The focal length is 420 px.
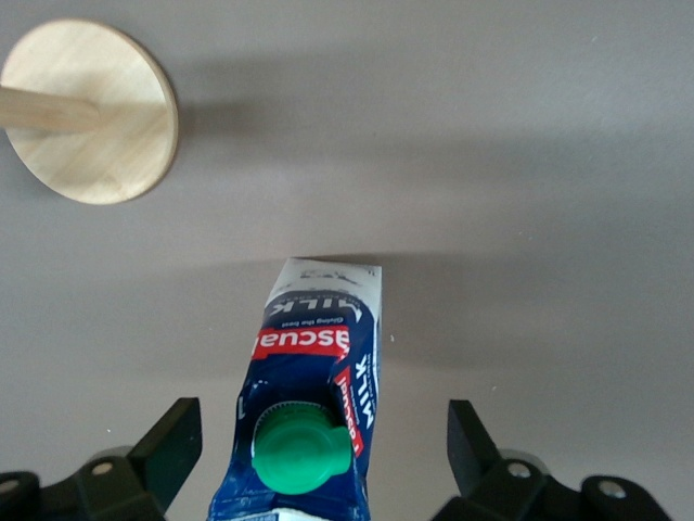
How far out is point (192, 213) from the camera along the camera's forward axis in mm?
325

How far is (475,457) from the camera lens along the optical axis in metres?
0.12

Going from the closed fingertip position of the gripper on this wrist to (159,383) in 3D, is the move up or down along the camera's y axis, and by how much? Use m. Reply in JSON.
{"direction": "down", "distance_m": 0.042}

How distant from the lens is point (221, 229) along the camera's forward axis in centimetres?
32.7

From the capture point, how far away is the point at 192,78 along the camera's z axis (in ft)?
0.98

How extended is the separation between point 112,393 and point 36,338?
0.259 feet

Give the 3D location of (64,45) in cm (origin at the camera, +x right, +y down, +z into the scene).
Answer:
(-19.5, -15.0, 28.4)

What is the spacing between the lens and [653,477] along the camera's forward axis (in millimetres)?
378

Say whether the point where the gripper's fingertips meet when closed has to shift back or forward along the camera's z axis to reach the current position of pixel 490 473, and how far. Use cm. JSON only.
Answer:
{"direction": "back", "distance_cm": 6.0}

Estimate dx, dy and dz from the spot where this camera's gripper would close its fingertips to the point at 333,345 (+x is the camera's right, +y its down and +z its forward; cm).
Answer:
(0.3, -3.0, 0.5)

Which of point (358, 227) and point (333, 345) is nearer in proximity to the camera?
point (333, 345)

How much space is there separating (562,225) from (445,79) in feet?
0.46

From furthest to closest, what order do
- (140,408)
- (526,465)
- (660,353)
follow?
1. (140,408)
2. (660,353)
3. (526,465)

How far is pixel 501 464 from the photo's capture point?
109 millimetres

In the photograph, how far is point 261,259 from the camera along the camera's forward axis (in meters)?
0.33

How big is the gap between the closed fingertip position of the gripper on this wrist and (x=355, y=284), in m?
0.10

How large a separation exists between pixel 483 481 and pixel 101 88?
330 millimetres

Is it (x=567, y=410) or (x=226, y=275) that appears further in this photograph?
(x=567, y=410)

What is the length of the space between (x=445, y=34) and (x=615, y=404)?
330 millimetres

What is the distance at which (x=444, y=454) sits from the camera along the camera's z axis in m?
0.38

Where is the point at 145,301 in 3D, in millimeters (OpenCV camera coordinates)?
(-169, 30, 346)

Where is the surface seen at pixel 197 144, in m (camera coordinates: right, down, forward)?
(-0.113, -0.089, 0.311)

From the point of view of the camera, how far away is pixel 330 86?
0.30m

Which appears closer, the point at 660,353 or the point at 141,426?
the point at 660,353

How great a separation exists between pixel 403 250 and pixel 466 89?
124 millimetres

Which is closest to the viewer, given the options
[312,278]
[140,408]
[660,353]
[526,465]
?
[526,465]

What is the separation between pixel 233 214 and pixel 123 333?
0.14 metres
